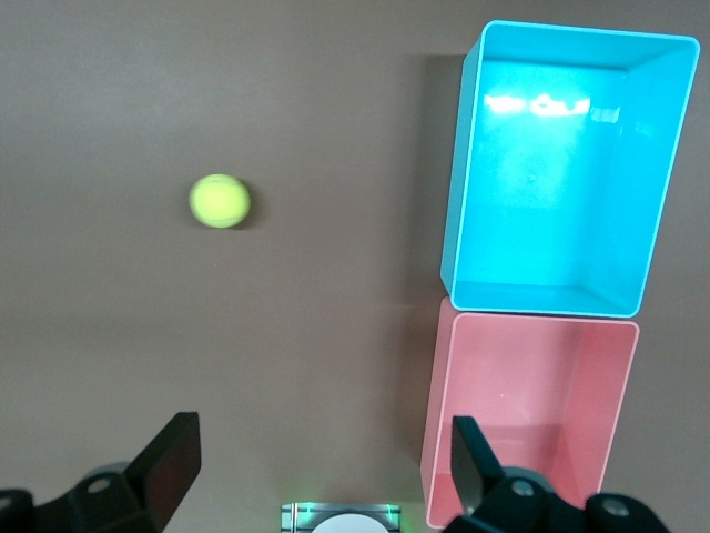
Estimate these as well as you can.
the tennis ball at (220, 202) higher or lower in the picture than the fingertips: higher
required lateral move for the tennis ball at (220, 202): left
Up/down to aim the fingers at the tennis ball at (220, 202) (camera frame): up
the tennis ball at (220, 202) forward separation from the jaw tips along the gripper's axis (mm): 384
